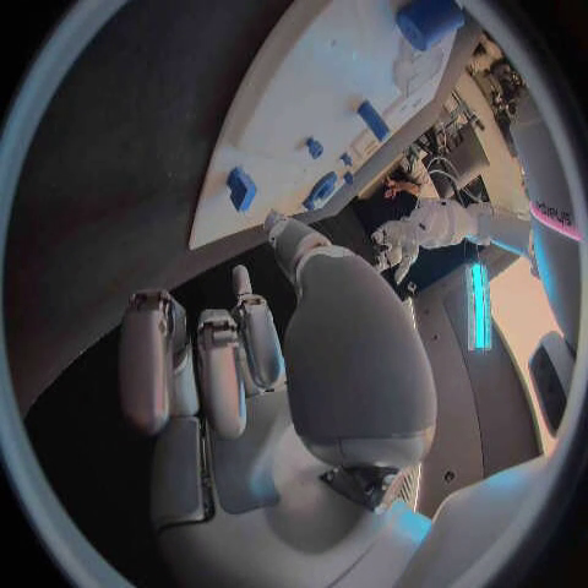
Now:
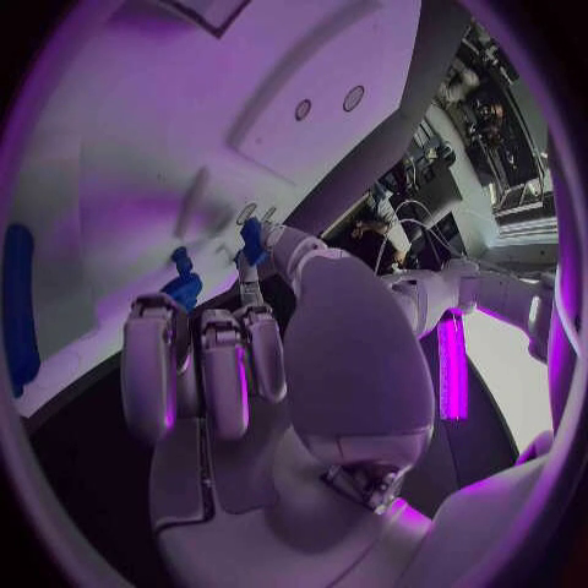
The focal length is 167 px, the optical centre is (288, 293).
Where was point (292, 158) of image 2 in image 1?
[391, 124]
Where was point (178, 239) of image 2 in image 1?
[349, 147]
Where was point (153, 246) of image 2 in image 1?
[346, 144]
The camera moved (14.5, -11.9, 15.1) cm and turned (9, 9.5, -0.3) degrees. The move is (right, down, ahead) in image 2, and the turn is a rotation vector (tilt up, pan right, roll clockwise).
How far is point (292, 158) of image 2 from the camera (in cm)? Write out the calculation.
Same point in image 1: (391, 124)
Lens distortion: too large to triangulate
Estimated depth: about 11.8 cm
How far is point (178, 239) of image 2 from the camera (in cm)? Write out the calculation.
Same point in image 1: (349, 147)
Lens distortion: too large to triangulate
Estimated depth: about 10.9 cm
